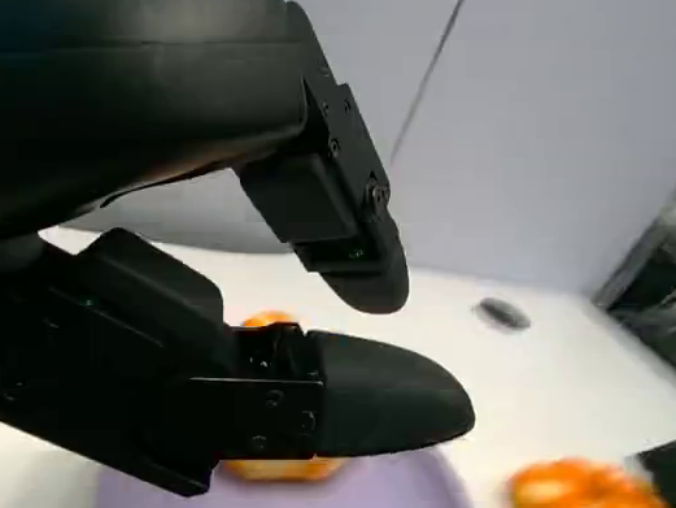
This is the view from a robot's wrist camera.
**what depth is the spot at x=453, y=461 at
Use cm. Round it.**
Approx. 36 centimetres.

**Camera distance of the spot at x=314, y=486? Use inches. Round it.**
Approx. 12 inches.

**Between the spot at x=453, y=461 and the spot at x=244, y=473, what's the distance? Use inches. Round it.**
Approx. 6 inches.

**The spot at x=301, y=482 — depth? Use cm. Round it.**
Approx. 30 centimetres.

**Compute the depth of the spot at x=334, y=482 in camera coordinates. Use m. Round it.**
Approx. 0.30 metres.

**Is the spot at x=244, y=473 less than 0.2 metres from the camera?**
No.

